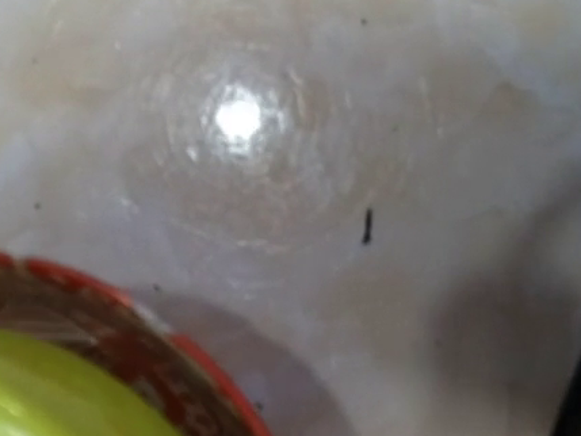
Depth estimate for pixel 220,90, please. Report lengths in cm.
16.2cm.

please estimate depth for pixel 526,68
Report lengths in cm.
15.5cm.

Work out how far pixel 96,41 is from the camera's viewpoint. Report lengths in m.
0.166m.

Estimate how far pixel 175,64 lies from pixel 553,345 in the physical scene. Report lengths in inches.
4.4in.

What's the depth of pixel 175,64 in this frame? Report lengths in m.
0.164m.

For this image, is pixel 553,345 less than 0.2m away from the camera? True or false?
True.

